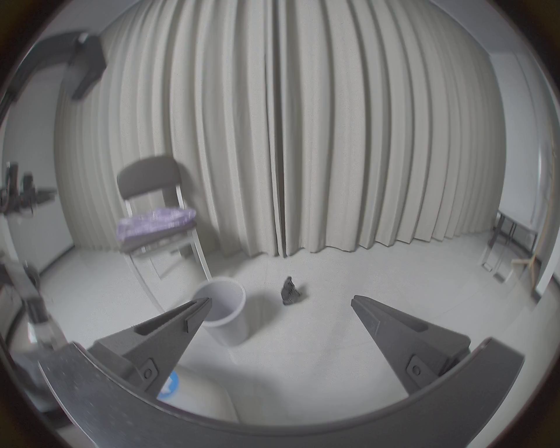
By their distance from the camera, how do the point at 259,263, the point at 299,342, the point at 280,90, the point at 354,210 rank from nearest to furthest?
the point at 299,342 → the point at 280,90 → the point at 354,210 → the point at 259,263

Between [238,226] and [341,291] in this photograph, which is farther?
[238,226]

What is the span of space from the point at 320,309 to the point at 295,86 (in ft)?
3.993

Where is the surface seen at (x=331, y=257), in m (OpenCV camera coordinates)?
(0.375, 0.232, 1.046)

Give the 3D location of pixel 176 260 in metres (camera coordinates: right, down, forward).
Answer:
(-0.852, 0.294, 1.083)

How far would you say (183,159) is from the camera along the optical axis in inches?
33.47

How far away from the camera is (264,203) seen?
3.144ft

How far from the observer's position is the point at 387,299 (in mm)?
653

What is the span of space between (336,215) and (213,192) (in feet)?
2.734

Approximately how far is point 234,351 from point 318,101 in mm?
1305

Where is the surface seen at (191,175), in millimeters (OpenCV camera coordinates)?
(-599, -336, 915)

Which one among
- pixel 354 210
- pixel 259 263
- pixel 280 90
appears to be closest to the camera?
pixel 280 90

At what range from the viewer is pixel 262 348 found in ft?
1.705

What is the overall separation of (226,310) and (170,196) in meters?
0.879

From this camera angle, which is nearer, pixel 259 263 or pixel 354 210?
pixel 354 210

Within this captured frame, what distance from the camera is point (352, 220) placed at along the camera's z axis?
950 millimetres

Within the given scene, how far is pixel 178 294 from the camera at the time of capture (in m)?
0.770

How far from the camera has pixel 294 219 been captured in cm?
101.9

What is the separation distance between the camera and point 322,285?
818 mm

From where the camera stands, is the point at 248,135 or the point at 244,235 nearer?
the point at 248,135

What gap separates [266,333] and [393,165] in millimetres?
1193

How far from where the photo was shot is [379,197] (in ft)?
2.909

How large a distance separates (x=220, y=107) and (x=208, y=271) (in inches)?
39.21
